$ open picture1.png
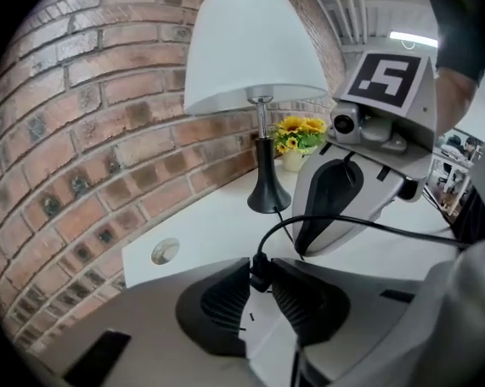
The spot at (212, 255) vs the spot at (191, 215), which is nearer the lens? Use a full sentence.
Of the spot at (212, 255) and the spot at (191, 215), the one in front from the camera's view is the spot at (212, 255).
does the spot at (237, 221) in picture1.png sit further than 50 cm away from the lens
No.
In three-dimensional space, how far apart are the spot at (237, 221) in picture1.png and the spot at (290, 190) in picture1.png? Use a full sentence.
The distance from the spot at (237, 221) in picture1.png to the spot at (290, 190) in picture1.png is 14.9 cm.
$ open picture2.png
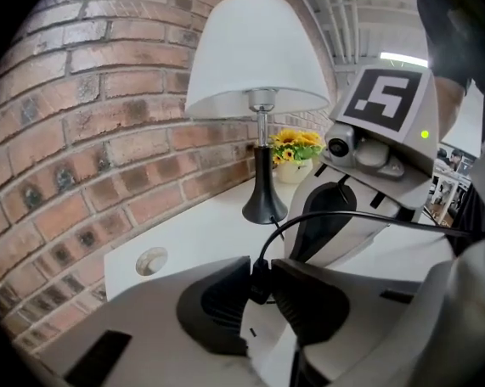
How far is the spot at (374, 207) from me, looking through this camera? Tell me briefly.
The spot at (374, 207) is at a depth of 6.3 cm.
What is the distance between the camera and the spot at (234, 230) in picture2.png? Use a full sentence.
Seen from the camera, the spot at (234, 230) in picture2.png lies at a depth of 22.1 cm.
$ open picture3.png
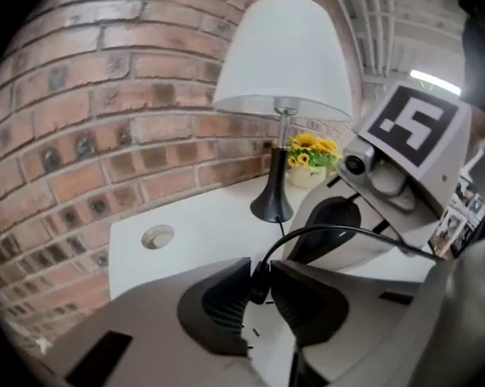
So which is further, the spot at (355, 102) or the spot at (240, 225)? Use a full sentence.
Comparing how far the spot at (355, 102) and the spot at (240, 225) are from the camera, the farther is the spot at (355, 102).
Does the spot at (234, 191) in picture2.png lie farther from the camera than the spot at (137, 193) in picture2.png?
Yes.
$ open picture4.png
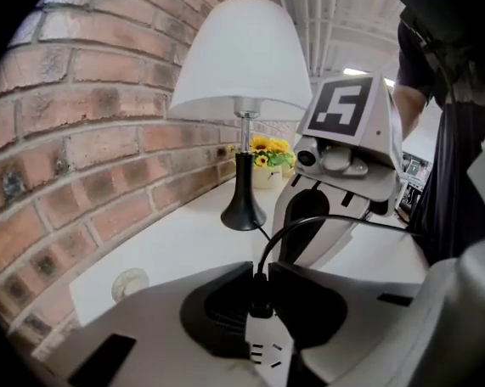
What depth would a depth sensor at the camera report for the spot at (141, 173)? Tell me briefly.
The depth of the spot at (141, 173) is 20.1 cm.
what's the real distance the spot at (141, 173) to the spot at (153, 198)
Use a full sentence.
The vector from the spot at (141, 173) to the spot at (153, 198) has a length of 5.4 cm.
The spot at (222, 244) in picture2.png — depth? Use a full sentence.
The z-distance from the camera to the spot at (222, 244) in picture2.png is 19.3 cm.
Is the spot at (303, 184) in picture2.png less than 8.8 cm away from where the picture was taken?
No.
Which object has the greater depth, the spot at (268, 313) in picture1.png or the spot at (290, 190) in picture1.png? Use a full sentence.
Out of the spot at (268, 313) in picture1.png and the spot at (290, 190) in picture1.png, the one further from the camera is the spot at (290, 190) in picture1.png.
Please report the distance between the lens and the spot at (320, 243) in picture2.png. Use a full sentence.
The range from the camera to the spot at (320, 243) in picture2.png is 8.8 cm.
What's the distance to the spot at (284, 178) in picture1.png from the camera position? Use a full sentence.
From the look of it, the spot at (284, 178) in picture1.png is 35.2 cm from the camera.
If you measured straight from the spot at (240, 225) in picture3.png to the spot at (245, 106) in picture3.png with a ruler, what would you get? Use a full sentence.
The direct distance between the spot at (240, 225) in picture3.png and the spot at (245, 106) in picture3.png works out to 21.7 cm.
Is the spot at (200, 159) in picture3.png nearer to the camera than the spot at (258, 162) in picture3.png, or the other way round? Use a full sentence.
Between the spot at (258, 162) in picture3.png and the spot at (200, 159) in picture3.png, the one more in the foreground is the spot at (200, 159) in picture3.png.
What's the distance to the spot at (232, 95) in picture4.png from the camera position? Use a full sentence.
The scene depth at the spot at (232, 95) in picture4.png is 8.9 cm.
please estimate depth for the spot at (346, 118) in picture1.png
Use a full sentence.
From where the picture was taken, the spot at (346, 118) in picture1.png is about 7.4 cm away.
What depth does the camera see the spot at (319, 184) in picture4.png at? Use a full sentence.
The z-distance from the camera to the spot at (319, 184) in picture4.png is 11.9 cm.
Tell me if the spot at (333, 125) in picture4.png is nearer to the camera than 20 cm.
Yes.
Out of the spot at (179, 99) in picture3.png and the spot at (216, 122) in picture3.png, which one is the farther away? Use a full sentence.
Of the spot at (179, 99) in picture3.png and the spot at (216, 122) in picture3.png, the camera is farther from the spot at (216, 122) in picture3.png.
